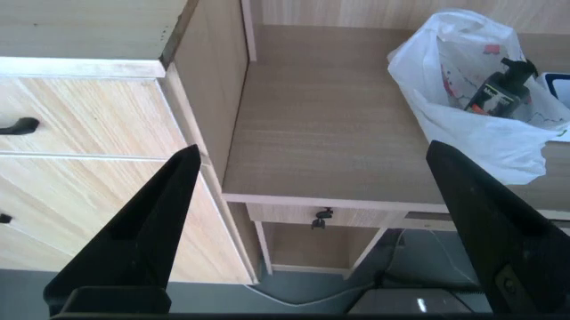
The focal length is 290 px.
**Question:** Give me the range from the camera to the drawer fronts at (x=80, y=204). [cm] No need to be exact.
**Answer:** 48

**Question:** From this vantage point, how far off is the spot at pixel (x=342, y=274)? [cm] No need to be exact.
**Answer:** 104

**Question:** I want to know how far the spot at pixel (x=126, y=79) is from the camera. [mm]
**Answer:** 258

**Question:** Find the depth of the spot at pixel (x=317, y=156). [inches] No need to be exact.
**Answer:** 20

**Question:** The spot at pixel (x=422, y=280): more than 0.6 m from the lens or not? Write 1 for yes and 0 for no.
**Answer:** 1

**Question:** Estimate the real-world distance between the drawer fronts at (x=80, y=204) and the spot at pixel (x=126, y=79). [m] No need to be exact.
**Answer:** 0.33

